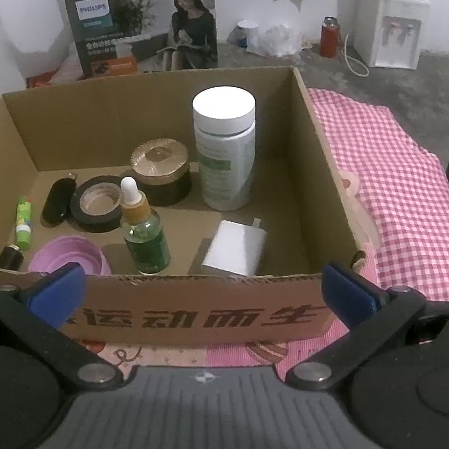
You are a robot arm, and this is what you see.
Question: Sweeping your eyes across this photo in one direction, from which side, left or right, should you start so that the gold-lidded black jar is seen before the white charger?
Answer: left

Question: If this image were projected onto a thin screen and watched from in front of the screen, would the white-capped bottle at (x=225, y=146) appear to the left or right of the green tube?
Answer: right

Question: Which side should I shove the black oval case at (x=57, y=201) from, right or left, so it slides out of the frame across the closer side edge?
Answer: right

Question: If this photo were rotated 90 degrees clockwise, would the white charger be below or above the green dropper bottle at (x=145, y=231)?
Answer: below

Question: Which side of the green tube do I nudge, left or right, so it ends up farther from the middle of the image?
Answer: right

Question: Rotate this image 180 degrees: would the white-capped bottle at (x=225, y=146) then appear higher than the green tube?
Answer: no

